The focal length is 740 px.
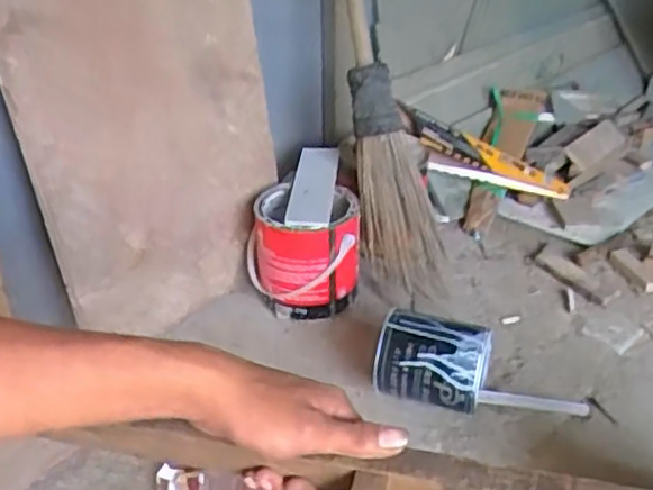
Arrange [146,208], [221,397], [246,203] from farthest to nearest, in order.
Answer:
[246,203]
[146,208]
[221,397]

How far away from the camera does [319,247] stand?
3.364 ft

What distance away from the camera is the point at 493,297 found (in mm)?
1122

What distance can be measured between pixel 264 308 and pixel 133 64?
15.52 inches

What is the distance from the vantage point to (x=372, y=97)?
1091mm

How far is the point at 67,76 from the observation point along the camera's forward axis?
856 millimetres

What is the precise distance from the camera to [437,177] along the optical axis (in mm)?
1336

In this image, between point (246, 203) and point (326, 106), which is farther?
point (326, 106)

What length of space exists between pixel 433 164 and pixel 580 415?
53.5 cm

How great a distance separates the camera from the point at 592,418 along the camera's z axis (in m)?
0.904

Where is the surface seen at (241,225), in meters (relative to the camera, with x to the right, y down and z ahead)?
(-0.130, -0.030, 1.115)

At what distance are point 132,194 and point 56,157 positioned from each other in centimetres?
13.4

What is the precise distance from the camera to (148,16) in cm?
91.3

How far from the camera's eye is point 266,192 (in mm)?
1116

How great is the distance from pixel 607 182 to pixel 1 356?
4.351 ft

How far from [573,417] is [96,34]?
73.8 cm

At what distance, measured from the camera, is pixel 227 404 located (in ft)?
1.396

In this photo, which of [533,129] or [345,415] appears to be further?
[533,129]

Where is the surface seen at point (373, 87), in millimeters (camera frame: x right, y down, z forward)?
(69, -232, 1085)

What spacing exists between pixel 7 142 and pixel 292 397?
1.946 ft

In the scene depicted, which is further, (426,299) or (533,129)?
(533,129)

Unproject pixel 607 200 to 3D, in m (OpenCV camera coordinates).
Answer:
(0.533, -0.084, 1.416)

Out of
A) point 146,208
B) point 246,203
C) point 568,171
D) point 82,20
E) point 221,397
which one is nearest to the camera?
point 221,397
